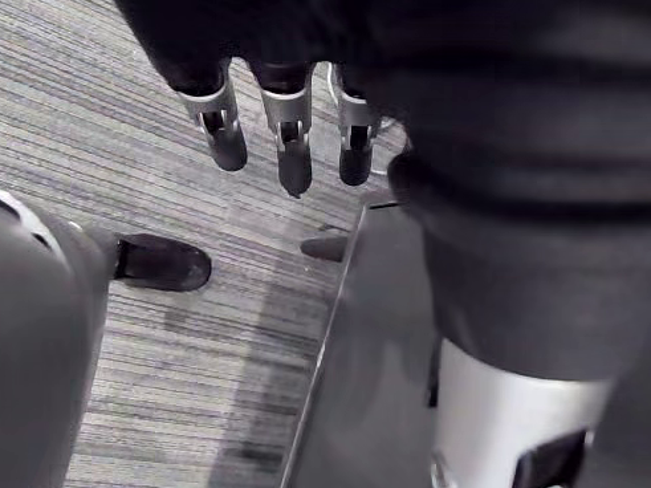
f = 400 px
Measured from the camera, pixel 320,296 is 24.4 inches away.
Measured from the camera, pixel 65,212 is 19.9 inches away.
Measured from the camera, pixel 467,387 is 3.0 inches away.
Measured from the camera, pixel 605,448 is 5.6 inches away.
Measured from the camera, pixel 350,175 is 7.4 inches away.
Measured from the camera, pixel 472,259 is 2.4 inches away.
